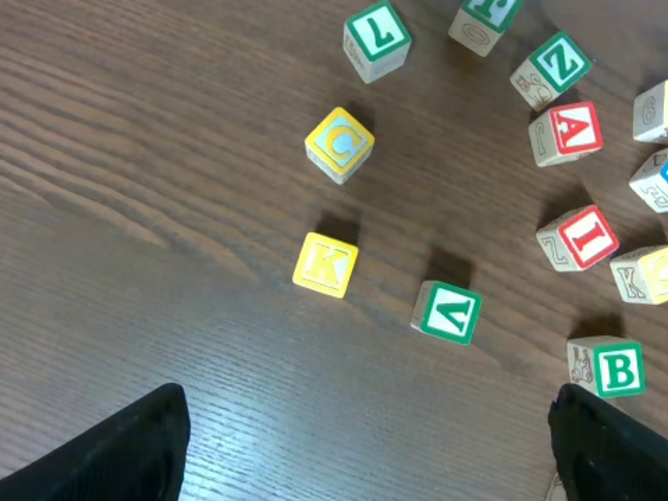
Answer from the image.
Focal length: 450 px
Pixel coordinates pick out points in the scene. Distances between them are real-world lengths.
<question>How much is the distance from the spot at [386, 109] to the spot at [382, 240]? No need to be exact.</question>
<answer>0.08 metres</answer>
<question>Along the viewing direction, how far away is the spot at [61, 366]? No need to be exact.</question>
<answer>0.28 metres</answer>
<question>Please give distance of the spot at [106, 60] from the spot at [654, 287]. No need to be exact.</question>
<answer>0.36 metres</answer>
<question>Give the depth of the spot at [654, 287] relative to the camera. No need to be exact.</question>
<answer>0.25 metres</answer>
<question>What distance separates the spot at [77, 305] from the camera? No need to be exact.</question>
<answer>0.28 metres</answer>
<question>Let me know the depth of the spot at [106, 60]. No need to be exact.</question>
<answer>0.29 metres</answer>
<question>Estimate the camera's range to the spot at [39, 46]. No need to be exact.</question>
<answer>0.29 metres</answer>
